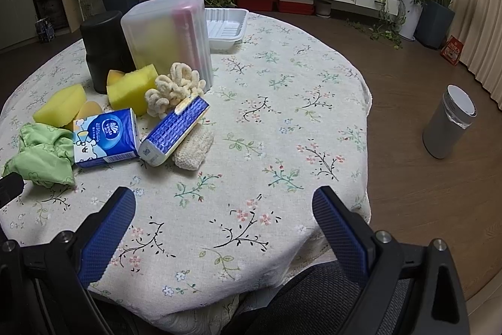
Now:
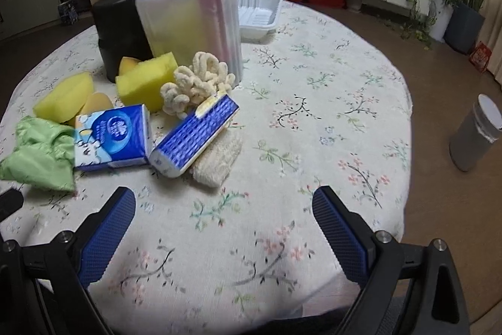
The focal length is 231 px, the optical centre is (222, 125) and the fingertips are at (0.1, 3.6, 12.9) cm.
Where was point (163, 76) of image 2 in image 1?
[145, 85]
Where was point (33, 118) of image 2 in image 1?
[34, 124]
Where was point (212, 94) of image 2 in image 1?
[187, 96]
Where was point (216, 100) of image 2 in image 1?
[190, 100]
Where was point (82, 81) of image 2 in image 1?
[75, 92]
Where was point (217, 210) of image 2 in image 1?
[196, 189]
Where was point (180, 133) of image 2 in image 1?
[163, 126]
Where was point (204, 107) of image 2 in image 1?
[181, 106]
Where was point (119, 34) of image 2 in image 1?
[104, 50]
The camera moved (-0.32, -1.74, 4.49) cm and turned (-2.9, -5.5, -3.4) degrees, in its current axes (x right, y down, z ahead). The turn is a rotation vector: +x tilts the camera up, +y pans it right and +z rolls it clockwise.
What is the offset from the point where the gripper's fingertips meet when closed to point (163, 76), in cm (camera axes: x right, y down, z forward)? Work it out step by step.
In image 1: (145, 85)
Lens distortion: small
Corrected for the turn = (145, 85) rotated by (2.9, 5.5, 3.4) degrees = (171, 70)
Disparity in x = 171 − 163 = 8 px, too small to triangulate
Depth ≈ 21.0 cm
Right of the camera ≈ -5.6 cm
Down from the camera ≈ -4.5 cm
Offset = (right, down, depth) − fingertips = (-5.6, -4.5, 21.0) − (0.1, 3.6, 12.9) = (-5.7, -8.1, 8.1) cm
Between the fingers? no
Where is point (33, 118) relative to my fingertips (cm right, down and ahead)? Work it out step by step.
In image 1: (34, 124)
Lens distortion: significant, but it mostly cancels in the depth
Corrected for the turn = (34, 124) rotated by (2.9, 5.5, 3.4) degrees = (69, 103)
Disparity in x = 69 − 33 = 36 px
Pixels from centre = 69 − 222 = -153 px
Depth = (focal length × move right − pixels from centre × move ahead) ÷ disparity = (231 × (-0.32) − (-153) × 4.49) ÷ 36 = (-73.92 − (-686.97)) ÷ 36 = 613.05 ÷ 36 = 17.0 cm
Right of the camera ≈ -18.5 cm
Down from the camera ≈ -0.6 cm
Offset = (right, down, depth) − fingertips = (-18.5, -0.6, 17.0) − (0.1, 3.6, 12.9) = (-18.6, -4.2, 4.1) cm
Between the fingers? no
